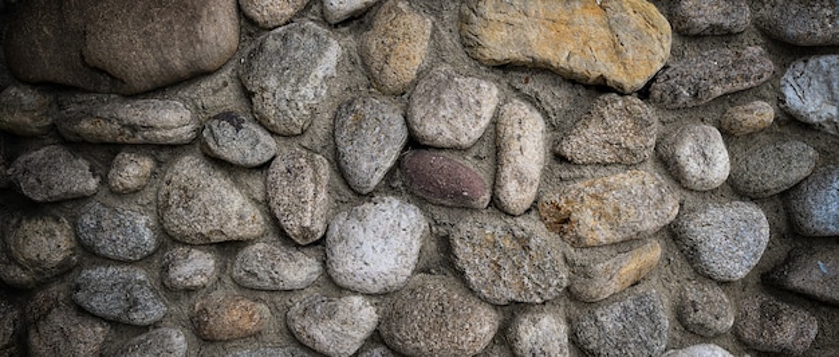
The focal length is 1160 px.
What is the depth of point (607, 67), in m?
1.602
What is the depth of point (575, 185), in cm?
162.4
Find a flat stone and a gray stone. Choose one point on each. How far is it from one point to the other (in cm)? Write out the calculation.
Flat stone: pixel (610, 208), depth: about 162.0 cm
Gray stone: pixel (711, 77), depth: about 164.4 cm
Offset across the image: about 23.7 cm
Depth offset = 164.4 - 162.0 = 2.4 cm
Straight-line distance = sqrt(offset across the image^2 + depth offset^2) = sqrt(23.7^2 + 2.4^2) = 23.8 cm
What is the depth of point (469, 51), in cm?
160.9
